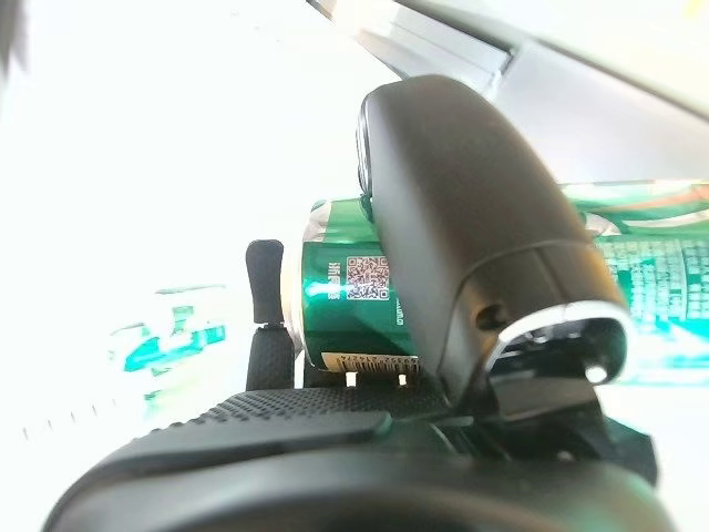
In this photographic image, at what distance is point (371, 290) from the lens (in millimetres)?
83

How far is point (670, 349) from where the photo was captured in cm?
7.6

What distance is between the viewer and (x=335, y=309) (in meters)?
0.086

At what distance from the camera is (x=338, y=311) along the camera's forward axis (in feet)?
0.281

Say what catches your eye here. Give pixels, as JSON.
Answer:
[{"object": "can", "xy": [342, 317]}]

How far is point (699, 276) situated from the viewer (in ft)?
0.240
